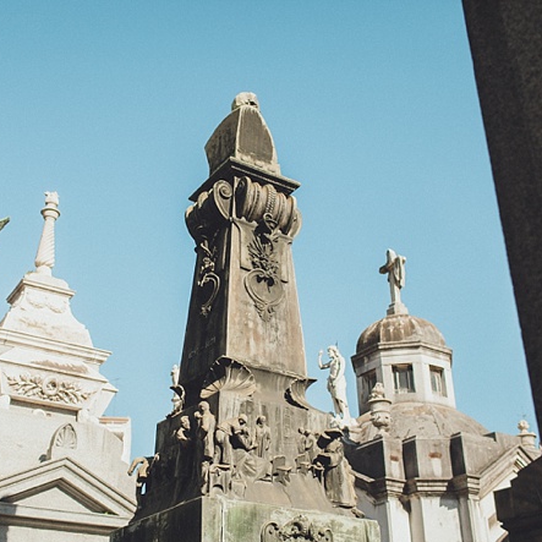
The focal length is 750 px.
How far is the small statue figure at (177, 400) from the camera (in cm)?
785.5
